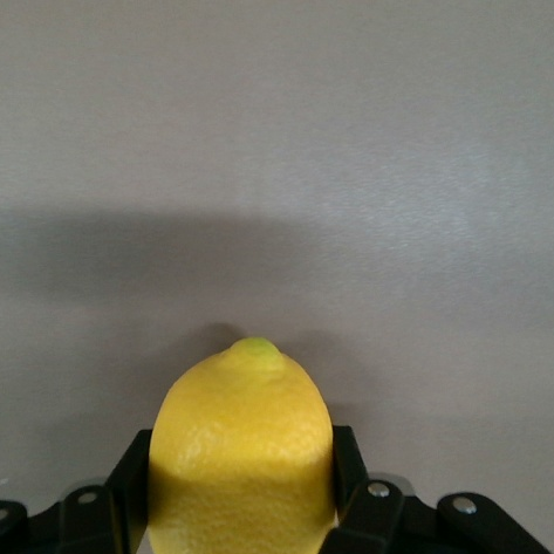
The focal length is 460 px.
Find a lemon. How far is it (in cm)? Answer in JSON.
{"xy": [241, 491], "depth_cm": 12.4}
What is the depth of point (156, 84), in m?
0.160
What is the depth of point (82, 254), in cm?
16.6
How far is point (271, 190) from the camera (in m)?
0.164
